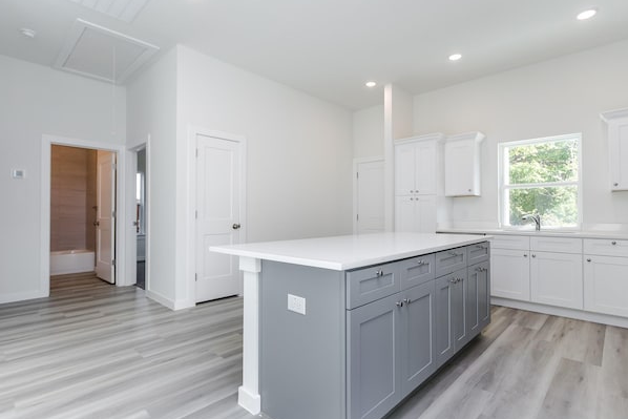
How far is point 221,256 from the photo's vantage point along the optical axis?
13.3 ft

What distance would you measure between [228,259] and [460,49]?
12.1ft

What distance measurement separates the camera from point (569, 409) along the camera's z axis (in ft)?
6.05

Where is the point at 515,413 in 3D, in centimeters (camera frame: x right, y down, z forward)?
(109, 111, 180)

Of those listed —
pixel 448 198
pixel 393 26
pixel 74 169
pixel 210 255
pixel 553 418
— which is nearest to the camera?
pixel 553 418

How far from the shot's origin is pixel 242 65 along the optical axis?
4222 millimetres

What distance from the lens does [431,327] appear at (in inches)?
79.4

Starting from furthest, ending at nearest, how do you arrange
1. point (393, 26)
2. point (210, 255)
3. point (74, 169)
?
point (74, 169) → point (210, 255) → point (393, 26)

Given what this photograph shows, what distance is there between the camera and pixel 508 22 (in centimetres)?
327

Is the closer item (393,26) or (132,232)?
(393,26)

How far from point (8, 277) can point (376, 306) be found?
15.1 feet

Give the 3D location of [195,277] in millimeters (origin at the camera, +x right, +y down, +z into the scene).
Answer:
(-1370, 791, 3812)

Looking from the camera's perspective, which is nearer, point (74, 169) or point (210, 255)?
point (210, 255)

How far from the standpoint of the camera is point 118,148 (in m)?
4.76

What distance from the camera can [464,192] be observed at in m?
4.42

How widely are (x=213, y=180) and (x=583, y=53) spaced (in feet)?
14.9

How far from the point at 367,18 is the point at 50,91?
4.07 m

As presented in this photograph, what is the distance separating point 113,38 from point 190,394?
3.57 meters

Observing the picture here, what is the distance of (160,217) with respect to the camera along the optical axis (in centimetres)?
397

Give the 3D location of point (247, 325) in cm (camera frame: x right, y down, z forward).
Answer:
(-38, 65, 185)

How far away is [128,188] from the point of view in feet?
15.9

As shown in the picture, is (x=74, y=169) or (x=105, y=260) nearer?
(x=105, y=260)

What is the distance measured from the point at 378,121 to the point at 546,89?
2.47m
